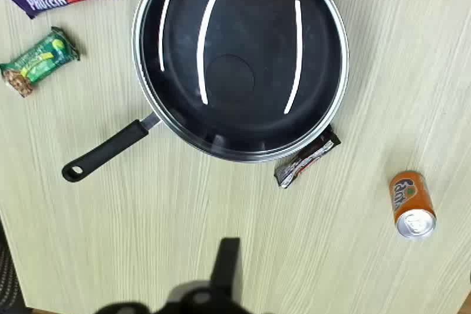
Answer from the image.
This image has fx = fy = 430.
- The dark snack bar at [308, 156] won't move. To reach it, does the green bar at [40, 60] go up or down in the image?
- down
- Assess: is the orange soda can at [414, 204] too wide for a finger spread of 1 inch? (Y/N)
- Y
- Please state whether the orange soda can at [414, 204] is down or up from the green bar at [40, 60] in the image frame.
- down
- Is the orange soda can at [414, 204] on the right-hand or left-hand side of the green bar at [40, 60] in this picture?
- right
- With the dark snack bar at [308, 156] as the goal, is the required motion of the green bar at [40, 60] to the left or to the right in the image?
- right
